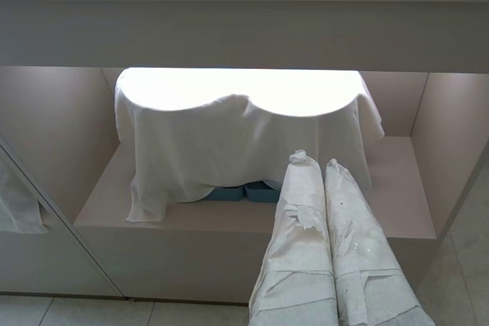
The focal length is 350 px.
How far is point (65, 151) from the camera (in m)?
0.761
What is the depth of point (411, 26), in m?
0.420
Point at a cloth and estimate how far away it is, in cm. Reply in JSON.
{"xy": [214, 124], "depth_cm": 68.9}
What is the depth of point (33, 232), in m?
0.800
